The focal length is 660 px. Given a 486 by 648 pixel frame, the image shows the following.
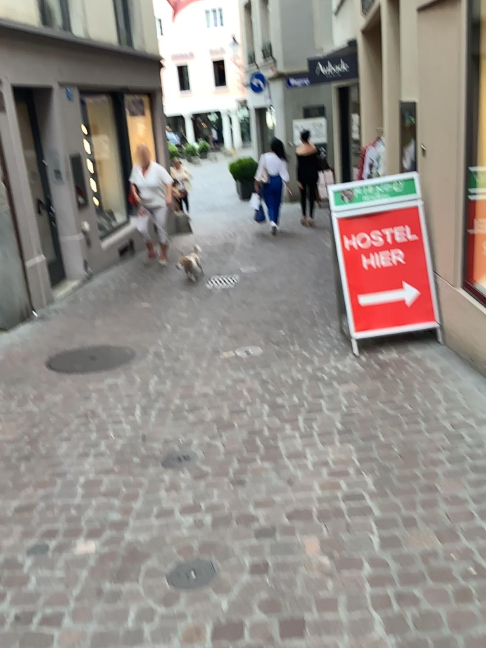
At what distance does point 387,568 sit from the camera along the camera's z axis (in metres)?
2.30

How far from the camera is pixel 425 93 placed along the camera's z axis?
4.26 m

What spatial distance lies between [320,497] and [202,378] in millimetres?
1772

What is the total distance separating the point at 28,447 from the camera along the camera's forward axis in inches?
141

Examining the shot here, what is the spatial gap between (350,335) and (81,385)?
6.32ft

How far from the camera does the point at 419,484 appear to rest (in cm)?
280

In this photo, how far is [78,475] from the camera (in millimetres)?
3230

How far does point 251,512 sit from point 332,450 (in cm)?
63

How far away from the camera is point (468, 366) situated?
13.5 ft

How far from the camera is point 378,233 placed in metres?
4.71

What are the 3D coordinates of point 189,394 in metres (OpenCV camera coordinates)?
(-0.34, 0.45, 4.17)

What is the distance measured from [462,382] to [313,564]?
186 centimetres

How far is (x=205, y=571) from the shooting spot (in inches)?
94.8

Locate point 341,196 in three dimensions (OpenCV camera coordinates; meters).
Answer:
(0.71, -0.91, 4.78)

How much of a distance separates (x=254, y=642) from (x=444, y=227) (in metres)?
3.15

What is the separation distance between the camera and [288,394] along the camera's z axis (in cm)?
400

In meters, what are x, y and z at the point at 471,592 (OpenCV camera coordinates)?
(0.74, 0.87, 2.14)

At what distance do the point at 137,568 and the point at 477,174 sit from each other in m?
3.56
